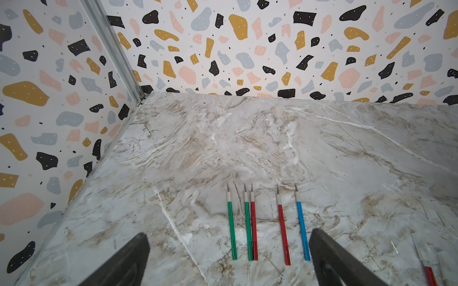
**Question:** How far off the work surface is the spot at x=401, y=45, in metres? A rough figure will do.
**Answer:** 0.14 meters

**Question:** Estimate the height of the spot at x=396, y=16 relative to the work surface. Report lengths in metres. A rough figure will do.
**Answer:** 0.20 meters

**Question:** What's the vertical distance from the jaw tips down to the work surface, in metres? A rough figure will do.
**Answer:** 0.22 meters

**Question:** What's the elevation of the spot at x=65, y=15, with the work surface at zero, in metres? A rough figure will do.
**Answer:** 0.23 meters

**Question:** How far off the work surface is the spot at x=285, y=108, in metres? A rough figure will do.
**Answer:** 0.00 meters

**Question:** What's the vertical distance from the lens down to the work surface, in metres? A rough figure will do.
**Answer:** 0.32 meters

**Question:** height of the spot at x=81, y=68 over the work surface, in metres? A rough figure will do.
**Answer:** 0.14 meters

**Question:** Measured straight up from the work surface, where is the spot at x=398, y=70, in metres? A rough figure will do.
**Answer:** 0.08 meters

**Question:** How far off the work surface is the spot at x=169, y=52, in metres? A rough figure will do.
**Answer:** 0.12 meters

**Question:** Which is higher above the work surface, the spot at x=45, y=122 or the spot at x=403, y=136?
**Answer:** The spot at x=45, y=122

